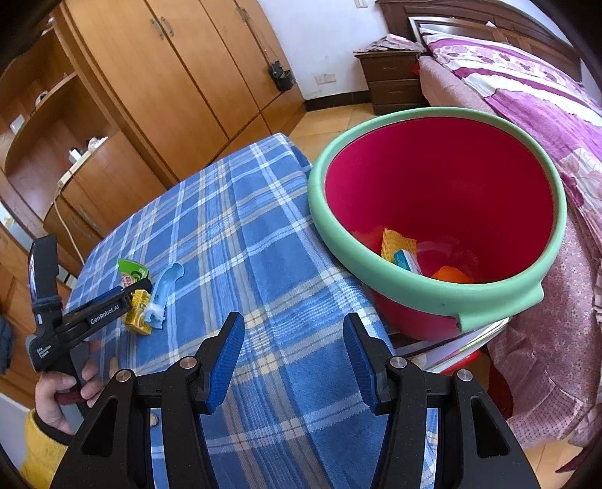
In terms of depth, which comes first from the camera: point column 305, row 394 or point column 99, row 257? Reply in plain English.
Point column 305, row 394 is closest.
Depth reading at point column 249, row 265? Use cm. No need to be exact. Reply in plain English.
Close to 20 cm.
More than 6 cm between the camera and point column 309, row 366?
yes
How far are point column 249, row 265 and point column 305, row 394 from each other? Use cm. No need to be exact. Reply in plain English.
Estimated: 12 cm.
Estimate the distance from the camera to point column 275, row 377. Use cm. No need to be exact. Reply in plain English.
Looks like 14 cm.
quick q: point column 386, row 105 under 90 cm from the cam?
no
What's the straight distance from point column 309, row 366 over to point column 386, row 105? Use cm. No need to be exact. Reply in plain English.
roughly 182 cm
depth from camera for point column 216, row 428
Use cm. No need to be exact. Reply in plain English.
12 cm from the camera.
